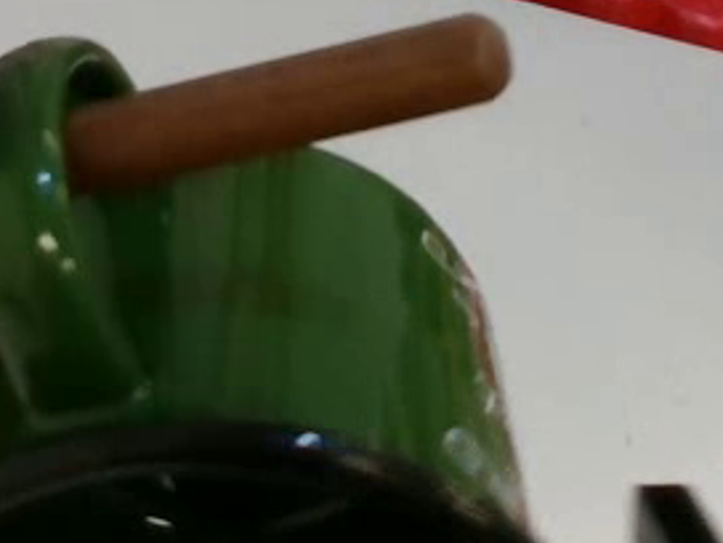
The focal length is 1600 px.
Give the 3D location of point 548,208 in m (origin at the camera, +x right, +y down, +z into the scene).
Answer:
(0.074, -0.025, 0.639)

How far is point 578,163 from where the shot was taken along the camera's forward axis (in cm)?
66.4

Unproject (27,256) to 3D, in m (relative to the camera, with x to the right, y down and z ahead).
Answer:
(-0.032, -0.001, 0.155)

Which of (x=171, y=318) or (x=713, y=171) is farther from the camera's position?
(x=713, y=171)

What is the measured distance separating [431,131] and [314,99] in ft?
1.660

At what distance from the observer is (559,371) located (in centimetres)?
57.5

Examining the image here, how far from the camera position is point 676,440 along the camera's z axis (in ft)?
1.849

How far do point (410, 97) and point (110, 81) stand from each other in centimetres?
3.9

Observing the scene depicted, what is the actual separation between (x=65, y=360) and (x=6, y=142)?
2.2 cm

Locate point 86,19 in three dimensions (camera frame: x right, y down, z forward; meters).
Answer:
(-0.114, -0.104, 0.664)

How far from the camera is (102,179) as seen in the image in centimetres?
16.2

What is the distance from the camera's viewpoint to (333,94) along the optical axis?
0.506 ft

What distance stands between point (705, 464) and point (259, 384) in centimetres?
42.2

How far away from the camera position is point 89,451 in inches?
6.16

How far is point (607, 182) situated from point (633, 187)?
0.037 feet

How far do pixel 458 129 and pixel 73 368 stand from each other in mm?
514

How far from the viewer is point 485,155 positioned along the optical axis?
65.4 centimetres

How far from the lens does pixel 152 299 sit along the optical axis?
0.166 metres

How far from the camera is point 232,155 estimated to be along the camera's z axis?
0.527 feet
